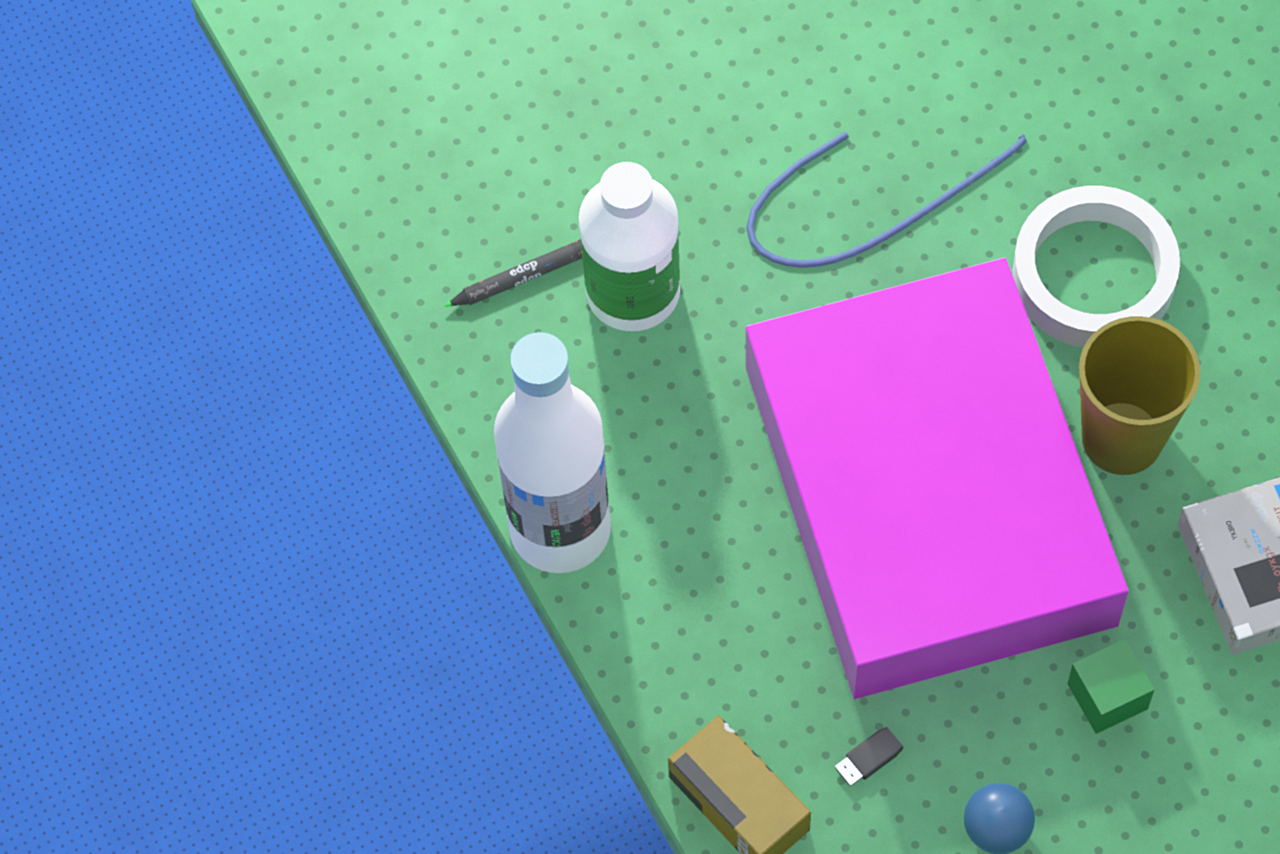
Input: Let me know the depth of the plug located at column 869, row 756. In feet, please. Reply in plain English.
Output: That's 6.3 feet.
Input: I'd like the distance from the camera to the cup located at column 1136, row 387. In feet, please. Reply in plain English.
Output: Looks like 6.5 feet.
Input: Does pixel column 76, row 345 lie farther from the camera than the cube located at column 1110, row 686? (Y/N)
Output: Y.
Input: Estimate depth: the box located at column 933, row 478. In feet, please. Reply in plain English.
Output: 6.3 feet, roughly.
Input: how far is it the plug located at column 869, row 756 to the cube located at column 1110, row 686
In feet, please. Reply in plain English.
Output: Around 0.5 feet.
Input: Less than 10 feet from the camera: is that where pixel column 808, row 810 is? (Y/N)
Output: Y.
Input: camera to pixel column 714, row 766 distance pls
In feet, please. Reply in plain English.
Output: 6.2 feet from the camera.
Input: what is distance between the cup located at column 1136, row 387 and the box located at column 933, row 478
In feet, please. Reply in plain English.
Output: 0.5 feet
